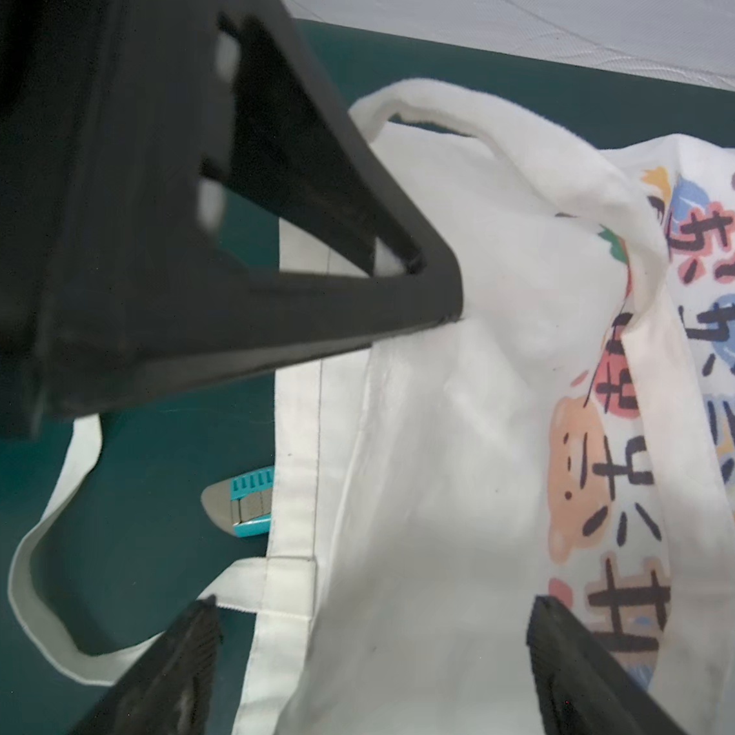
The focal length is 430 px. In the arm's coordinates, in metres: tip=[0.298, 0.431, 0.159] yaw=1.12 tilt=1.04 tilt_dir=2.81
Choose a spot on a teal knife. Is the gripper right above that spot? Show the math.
Teal knife: pixel (246, 502)
Going straight down, the gripper lands at: (412, 654)
Offset right in the picture: about -0.096 m
Offset up in the picture: about 0.074 m
Picture right, in the arm's axes = (cos(yaw), sin(yaw)) = (cos(1.12), sin(1.12)) = (0.436, 0.900)
Picture up, in the arm's axes = (-sin(yaw), cos(yaw)) = (-0.900, 0.436)
Move = offset right * picture right + offset up * picture up = -0.096 * (0.436, 0.900) + 0.074 * (-0.900, 0.436) = (-0.108, -0.054) m
New position = tip + move = (0.298, 0.431) + (-0.108, -0.054) = (0.190, 0.377) m
Distance to move = sqrt((-0.108)^2 + (-0.054)^2) = 0.121 m
Lined up (within 0.02 m)? 0.121 >= 0.02, so no
